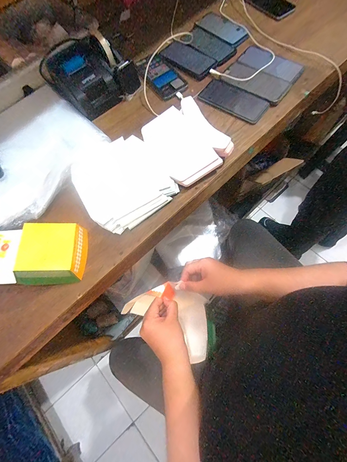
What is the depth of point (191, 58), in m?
0.610
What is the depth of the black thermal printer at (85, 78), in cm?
54.9
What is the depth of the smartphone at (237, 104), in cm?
54.6
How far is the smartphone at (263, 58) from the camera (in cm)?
57.1
